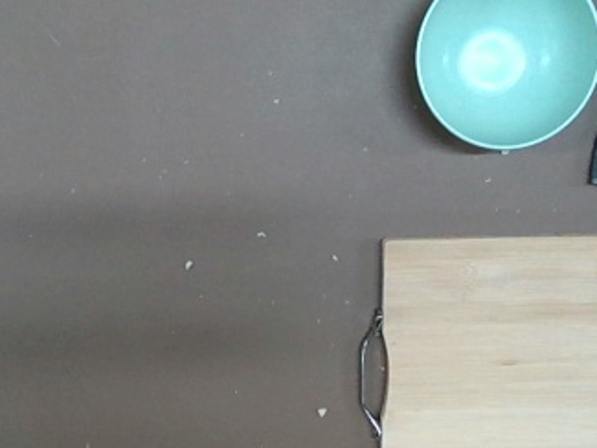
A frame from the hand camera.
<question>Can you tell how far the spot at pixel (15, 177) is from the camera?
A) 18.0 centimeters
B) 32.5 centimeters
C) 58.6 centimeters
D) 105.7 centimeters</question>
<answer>C)</answer>
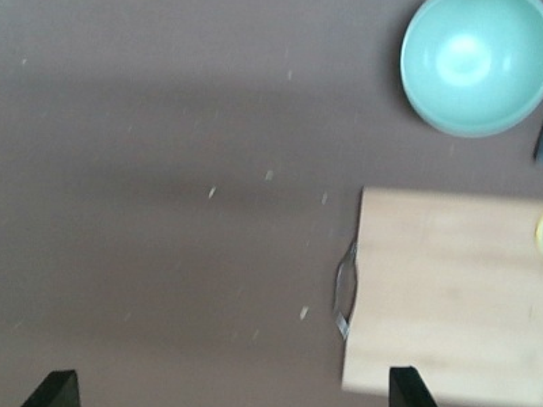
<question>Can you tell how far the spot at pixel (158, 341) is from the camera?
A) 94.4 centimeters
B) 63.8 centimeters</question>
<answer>B)</answer>
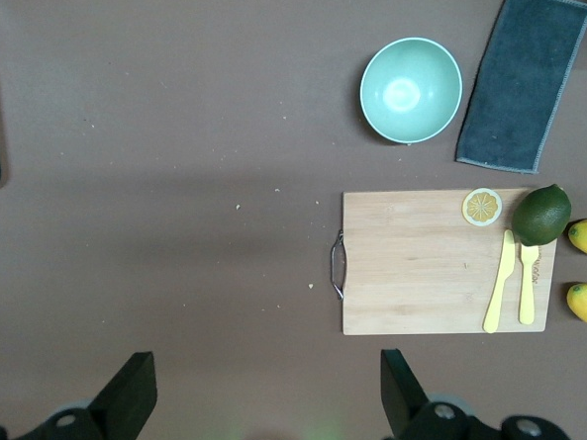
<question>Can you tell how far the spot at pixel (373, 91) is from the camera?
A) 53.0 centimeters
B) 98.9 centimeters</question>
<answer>A)</answer>
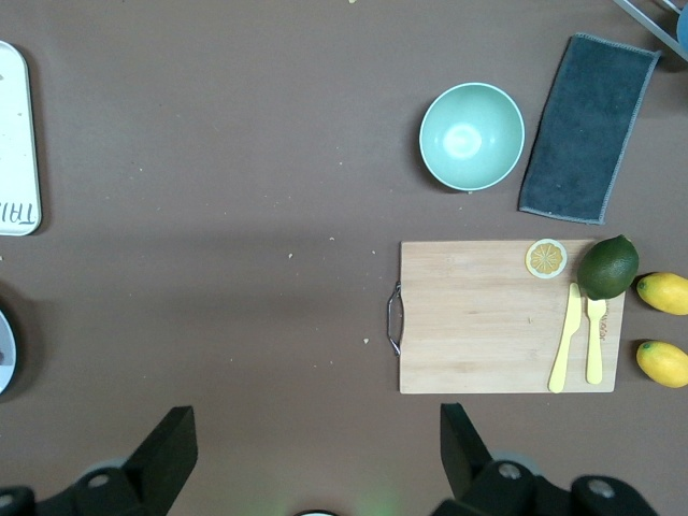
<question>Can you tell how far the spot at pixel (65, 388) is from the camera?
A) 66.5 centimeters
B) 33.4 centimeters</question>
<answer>A)</answer>
